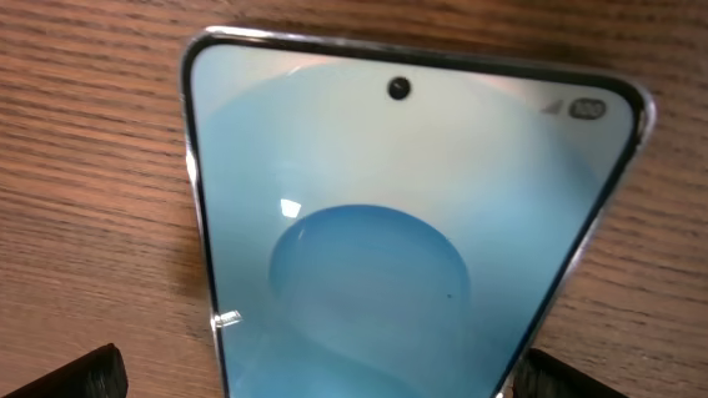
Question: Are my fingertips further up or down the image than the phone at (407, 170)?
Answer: down

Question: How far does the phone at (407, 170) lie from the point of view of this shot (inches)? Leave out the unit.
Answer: 2.9

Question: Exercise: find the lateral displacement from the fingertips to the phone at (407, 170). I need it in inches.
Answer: right: 0.6

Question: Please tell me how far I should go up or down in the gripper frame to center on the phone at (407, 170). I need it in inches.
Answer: up: 1.9

